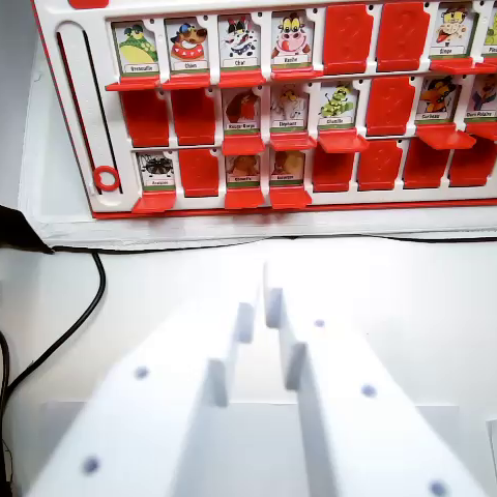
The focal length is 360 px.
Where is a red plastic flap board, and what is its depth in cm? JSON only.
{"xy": [403, 26], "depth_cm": 21.4}
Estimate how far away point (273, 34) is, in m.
0.220
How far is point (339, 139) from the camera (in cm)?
23.6
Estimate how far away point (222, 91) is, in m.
0.239
